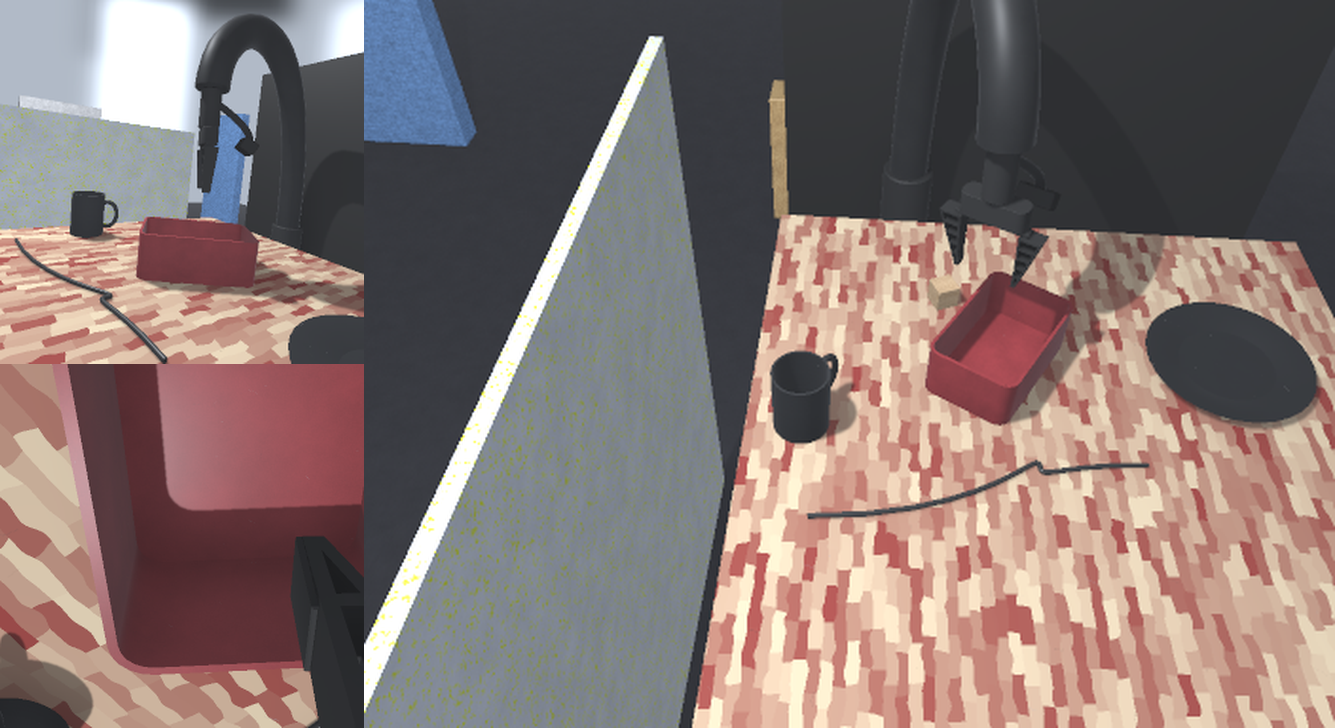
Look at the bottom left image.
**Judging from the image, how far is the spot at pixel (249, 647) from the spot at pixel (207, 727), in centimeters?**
17.1 centimeters

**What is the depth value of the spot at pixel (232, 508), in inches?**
10.2 inches

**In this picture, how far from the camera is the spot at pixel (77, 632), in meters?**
0.318 meters

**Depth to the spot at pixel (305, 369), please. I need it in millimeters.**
214 millimeters

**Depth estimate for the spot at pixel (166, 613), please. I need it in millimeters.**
247 millimeters

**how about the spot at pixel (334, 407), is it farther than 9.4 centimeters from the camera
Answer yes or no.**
yes

